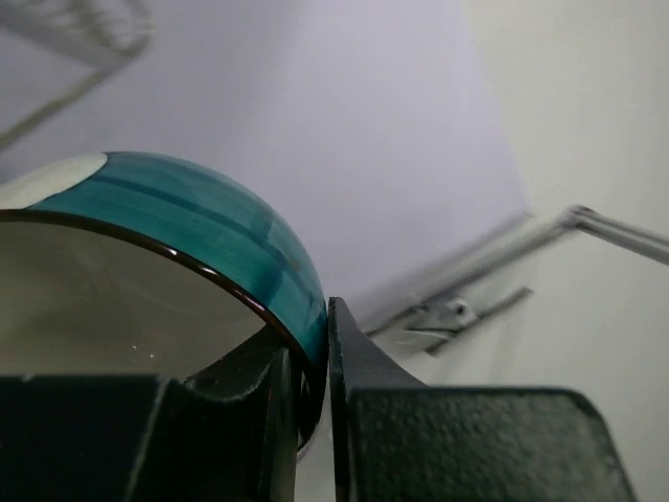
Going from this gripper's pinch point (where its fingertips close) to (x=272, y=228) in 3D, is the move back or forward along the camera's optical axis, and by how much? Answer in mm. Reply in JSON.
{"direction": "back", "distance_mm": 35}

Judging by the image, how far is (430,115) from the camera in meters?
0.79

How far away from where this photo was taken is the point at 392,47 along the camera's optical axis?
741mm

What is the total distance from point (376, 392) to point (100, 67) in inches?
33.30

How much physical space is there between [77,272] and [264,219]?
0.242ft

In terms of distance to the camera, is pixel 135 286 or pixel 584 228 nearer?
pixel 135 286

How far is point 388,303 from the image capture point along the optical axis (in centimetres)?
89.2

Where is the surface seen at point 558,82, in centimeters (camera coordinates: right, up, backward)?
(51.4, 39.1, -92.2)

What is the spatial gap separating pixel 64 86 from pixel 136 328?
74.4cm

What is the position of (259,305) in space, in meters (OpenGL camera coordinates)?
(-0.017, -0.012, -0.093)

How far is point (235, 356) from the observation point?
0.297ft

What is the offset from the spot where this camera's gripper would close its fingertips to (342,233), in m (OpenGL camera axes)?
(0.025, 0.058, -0.681)

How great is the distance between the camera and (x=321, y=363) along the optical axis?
11.2 centimetres

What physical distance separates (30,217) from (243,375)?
53 mm

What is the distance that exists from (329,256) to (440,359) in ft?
1.46

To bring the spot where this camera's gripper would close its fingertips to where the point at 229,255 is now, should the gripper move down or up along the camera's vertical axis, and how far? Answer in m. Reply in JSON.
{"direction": "up", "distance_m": 0.017}

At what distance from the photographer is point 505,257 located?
36.30 inches

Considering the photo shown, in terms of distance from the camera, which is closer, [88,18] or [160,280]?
[160,280]

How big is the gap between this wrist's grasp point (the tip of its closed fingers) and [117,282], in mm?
74

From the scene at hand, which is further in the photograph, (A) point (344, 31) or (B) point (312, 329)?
(A) point (344, 31)

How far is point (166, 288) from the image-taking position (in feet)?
0.51

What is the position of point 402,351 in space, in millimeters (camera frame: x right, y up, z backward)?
(177, -247, -1031)

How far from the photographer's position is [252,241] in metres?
0.10

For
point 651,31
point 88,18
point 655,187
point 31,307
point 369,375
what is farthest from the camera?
point 655,187

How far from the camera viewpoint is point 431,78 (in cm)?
76.5

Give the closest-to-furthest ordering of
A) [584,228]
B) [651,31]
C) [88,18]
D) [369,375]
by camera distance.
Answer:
[369,375] → [88,18] → [584,228] → [651,31]

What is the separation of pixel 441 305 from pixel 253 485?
0.81 m
